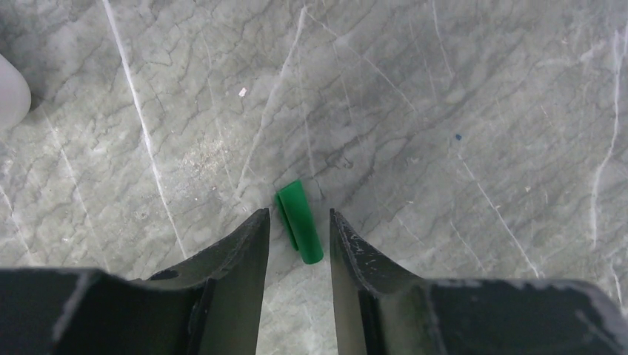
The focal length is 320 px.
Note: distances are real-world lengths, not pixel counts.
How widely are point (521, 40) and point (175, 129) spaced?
0.554 feet

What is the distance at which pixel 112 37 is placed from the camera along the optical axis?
0.140 meters

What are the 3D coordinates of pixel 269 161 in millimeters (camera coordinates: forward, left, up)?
(156, 21, 9)

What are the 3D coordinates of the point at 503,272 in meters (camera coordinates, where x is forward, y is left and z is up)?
(0.176, -0.106, -0.052)

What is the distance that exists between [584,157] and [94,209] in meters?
0.250

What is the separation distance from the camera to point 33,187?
0.152 meters

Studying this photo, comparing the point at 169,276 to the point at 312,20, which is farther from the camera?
the point at 312,20

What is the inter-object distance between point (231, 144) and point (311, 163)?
3.9cm

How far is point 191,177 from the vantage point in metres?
0.155

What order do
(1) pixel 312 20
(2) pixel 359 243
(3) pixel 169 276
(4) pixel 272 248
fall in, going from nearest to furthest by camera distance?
(3) pixel 169 276
(2) pixel 359 243
(1) pixel 312 20
(4) pixel 272 248

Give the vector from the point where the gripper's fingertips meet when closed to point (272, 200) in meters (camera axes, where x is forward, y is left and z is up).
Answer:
(0.011, 0.014, 0.007)

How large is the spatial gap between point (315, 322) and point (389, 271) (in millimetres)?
114

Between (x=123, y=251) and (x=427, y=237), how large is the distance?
0.158m

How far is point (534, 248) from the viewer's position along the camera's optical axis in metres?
0.174

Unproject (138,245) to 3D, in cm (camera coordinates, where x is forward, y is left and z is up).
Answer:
(16.2, 8.9, -3.3)

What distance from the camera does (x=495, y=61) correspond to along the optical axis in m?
0.151

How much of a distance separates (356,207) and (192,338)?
11.2 cm

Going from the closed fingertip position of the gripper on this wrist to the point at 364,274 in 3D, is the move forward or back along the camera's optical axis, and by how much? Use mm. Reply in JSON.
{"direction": "back", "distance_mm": 73}

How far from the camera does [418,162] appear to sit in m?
0.160

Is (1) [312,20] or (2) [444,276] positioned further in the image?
(2) [444,276]

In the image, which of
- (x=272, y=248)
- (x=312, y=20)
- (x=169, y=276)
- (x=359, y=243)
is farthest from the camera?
(x=272, y=248)

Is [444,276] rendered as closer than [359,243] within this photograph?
No

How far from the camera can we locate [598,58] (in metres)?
0.153

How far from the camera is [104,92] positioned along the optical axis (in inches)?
5.70

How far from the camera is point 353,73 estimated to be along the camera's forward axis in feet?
0.487

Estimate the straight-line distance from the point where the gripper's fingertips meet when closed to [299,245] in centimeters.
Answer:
1.8

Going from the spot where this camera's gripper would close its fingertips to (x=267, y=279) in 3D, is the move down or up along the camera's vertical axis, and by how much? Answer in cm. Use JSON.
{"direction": "down", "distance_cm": 3.6}
